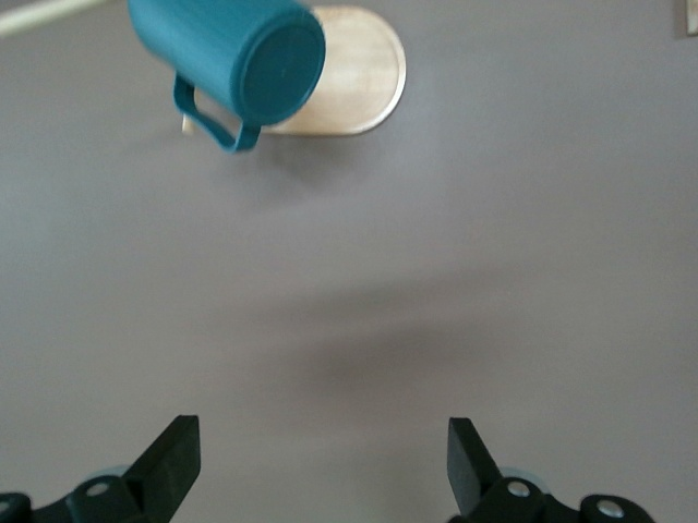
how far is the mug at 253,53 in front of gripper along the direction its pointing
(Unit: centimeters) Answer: 7.8 centimeters
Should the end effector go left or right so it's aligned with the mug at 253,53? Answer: left
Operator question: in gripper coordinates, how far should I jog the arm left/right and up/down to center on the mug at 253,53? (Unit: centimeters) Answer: left: 4.3 centimeters / up: 17.1 centimeters
